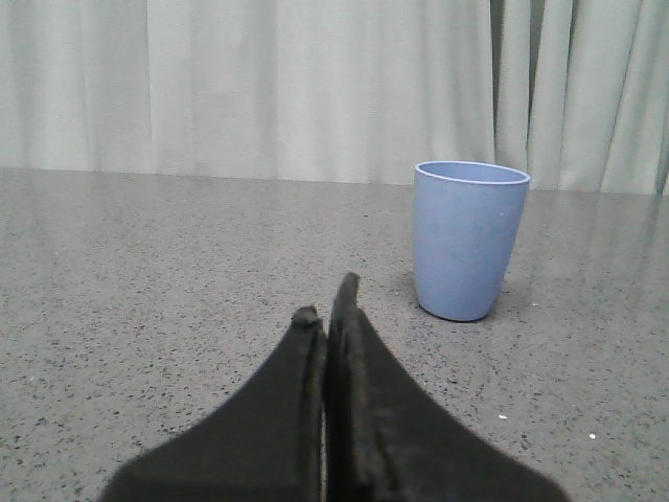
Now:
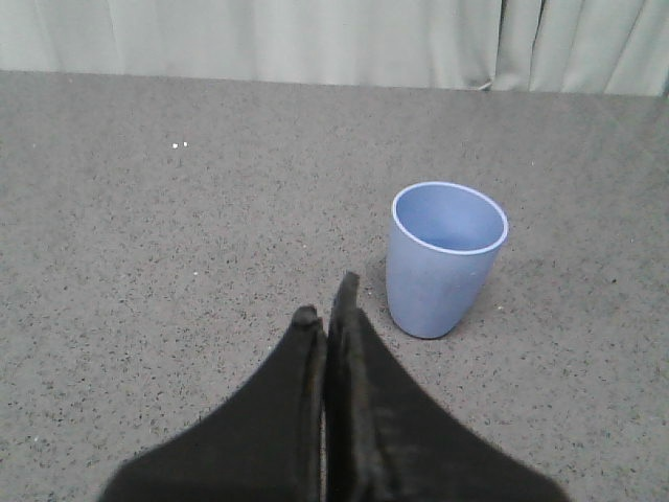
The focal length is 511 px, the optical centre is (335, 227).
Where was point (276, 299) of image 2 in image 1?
[298, 294]
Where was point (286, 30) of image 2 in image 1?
[305, 134]
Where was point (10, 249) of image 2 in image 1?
[31, 259]
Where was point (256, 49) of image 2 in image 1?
[277, 151]
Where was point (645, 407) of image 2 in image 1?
out of view
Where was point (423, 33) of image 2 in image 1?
[426, 136]
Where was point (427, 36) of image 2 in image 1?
[429, 138]
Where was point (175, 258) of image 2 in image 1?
[195, 268]
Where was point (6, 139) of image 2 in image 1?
[41, 202]
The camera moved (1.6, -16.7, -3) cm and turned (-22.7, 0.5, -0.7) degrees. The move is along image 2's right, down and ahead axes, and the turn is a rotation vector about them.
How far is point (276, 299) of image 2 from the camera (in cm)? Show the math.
In image 1: (298, 294)
Lens distortion: small
Corrected for the turn = (298, 294) rotated by (22.7, -0.5, 0.7) degrees = (293, 87)
Shift in y = 87 - 299 = -212 px
Pixels from centre = 87 - 227 = -140 px
Depth = (focal length * move down - pixels from centre * move ahead) / shift = (511 * (-16.7) - (-140) * (-3)) / (-212) = (-8533.7 - 420) / (-212) = -8953.7 / (-212) = 42.2 cm
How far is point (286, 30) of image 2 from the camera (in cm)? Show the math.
In image 1: (305, 134)
Lens distortion: small
Corrected for the turn = (305, 134) rotated by (22.7, -0.5, 0.7) degrees = (298, -106)
Shift in y = -106 - 30 = -136 px
Pixels from centre = -106 - 227 = -333 px
Depth = (focal length * move down - pixels from centre * move ahead) / shift = (511 * (-16.7) - (-333) * (-3)) / (-136) = (-8533.7 - 999) / (-136) = -9532.7 / (-136) = 70.1 cm
